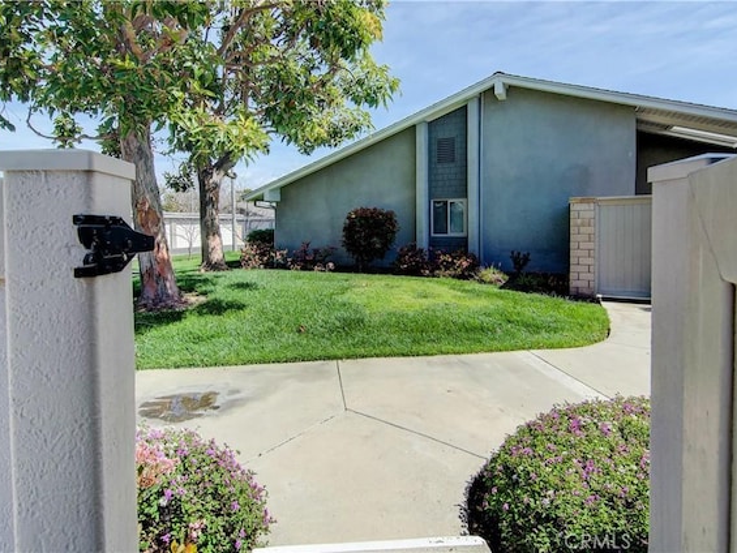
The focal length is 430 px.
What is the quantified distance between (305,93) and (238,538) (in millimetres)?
7840

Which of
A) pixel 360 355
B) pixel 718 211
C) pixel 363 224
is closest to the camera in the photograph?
pixel 718 211

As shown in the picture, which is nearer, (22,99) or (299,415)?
(299,415)

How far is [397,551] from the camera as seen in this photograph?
94.2 inches

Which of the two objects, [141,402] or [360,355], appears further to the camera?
[360,355]

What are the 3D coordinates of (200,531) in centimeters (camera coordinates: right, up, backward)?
(-83, -126, -215)

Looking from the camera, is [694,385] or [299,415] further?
[299,415]

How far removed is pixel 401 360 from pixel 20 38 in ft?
25.4

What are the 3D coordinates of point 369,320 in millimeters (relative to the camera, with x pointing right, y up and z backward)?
(28, -809, -7907)

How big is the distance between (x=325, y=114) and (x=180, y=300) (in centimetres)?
650

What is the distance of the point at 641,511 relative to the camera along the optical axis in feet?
7.04

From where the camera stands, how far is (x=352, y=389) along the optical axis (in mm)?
5151

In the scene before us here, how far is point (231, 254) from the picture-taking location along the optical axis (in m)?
24.4

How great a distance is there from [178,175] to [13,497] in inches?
739

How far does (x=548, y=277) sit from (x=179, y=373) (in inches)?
382

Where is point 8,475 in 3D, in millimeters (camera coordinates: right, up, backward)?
(-1252, -693, -1537)

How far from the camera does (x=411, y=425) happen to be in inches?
162

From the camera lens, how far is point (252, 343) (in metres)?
7.15

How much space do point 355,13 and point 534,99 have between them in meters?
7.75

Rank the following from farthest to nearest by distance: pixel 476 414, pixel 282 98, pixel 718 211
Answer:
pixel 282 98 → pixel 476 414 → pixel 718 211

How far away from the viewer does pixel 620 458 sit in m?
2.54

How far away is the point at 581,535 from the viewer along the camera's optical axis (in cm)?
208

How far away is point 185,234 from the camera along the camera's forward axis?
2867 cm
